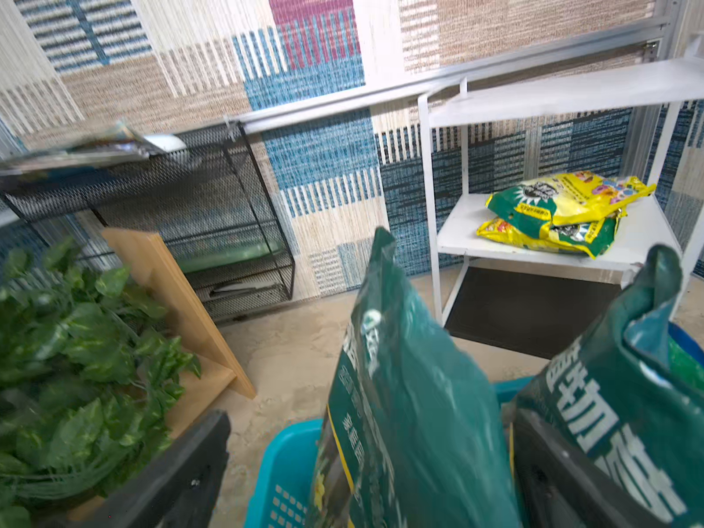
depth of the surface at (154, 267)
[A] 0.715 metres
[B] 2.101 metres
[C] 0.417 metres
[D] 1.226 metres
C
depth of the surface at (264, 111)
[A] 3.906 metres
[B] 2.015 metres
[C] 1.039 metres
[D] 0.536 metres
D
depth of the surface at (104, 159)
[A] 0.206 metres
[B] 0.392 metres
B
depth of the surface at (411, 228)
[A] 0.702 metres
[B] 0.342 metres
A
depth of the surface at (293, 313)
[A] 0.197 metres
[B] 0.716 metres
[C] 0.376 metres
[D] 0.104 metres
B
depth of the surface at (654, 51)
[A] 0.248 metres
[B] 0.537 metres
B
